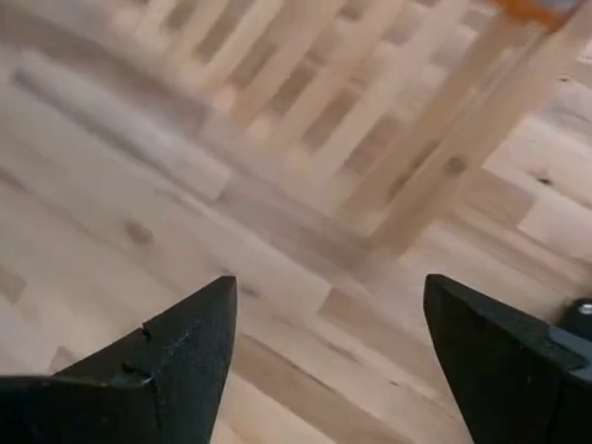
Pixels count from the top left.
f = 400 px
pixel (223, 239) camera distance = 41 cm.
pixel (434, 28)/pixel (59, 332) farther from lens = Pixel (59, 332).
pixel (231, 257) distance to camera = 41 cm.
pixel (386, 22)/pixel (178, 143) closer to camera = Pixel (386, 22).
pixel (468, 249) depth estimate = 37 cm.
straight-line distance pixel (223, 239) to pixel (386, 22) = 26 cm.
